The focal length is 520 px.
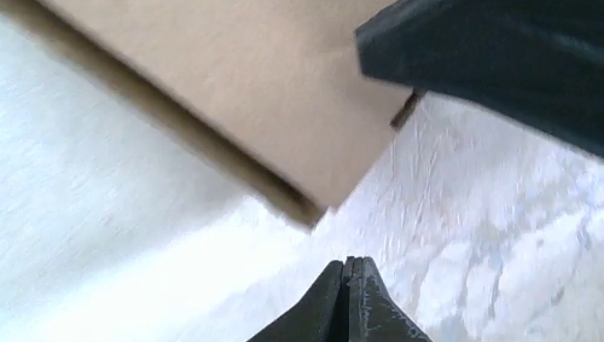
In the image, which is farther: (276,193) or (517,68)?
(276,193)

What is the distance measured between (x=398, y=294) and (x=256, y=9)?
0.471 feet

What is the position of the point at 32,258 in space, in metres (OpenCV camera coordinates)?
(-0.086, 0.028, 0.180)

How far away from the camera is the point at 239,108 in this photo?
0.14 m

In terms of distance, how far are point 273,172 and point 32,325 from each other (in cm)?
10.5

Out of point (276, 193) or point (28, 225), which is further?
point (28, 225)

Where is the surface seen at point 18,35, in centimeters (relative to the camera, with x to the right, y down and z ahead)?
(-8.2, -3.9, 16.5)

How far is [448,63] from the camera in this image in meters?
0.11

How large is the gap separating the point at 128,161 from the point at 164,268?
0.133ft

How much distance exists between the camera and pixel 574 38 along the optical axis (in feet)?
0.29

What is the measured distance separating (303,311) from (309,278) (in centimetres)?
11.0

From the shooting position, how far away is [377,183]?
0.21 m

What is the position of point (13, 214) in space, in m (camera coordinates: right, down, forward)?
(-0.089, 0.014, 0.176)

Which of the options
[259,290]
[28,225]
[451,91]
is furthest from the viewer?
[259,290]

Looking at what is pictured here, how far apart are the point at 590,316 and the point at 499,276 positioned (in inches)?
2.99

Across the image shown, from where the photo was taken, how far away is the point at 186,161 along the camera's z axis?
0.612 feet

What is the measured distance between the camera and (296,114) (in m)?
0.14

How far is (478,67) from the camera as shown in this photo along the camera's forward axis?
0.10 metres

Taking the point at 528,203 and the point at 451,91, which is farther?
the point at 528,203

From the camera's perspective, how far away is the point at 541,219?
241 mm

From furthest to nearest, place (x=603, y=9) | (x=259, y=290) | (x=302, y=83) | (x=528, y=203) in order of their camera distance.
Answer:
(x=528, y=203) → (x=259, y=290) → (x=302, y=83) → (x=603, y=9)

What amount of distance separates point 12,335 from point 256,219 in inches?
3.42

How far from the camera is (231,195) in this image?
0.19m
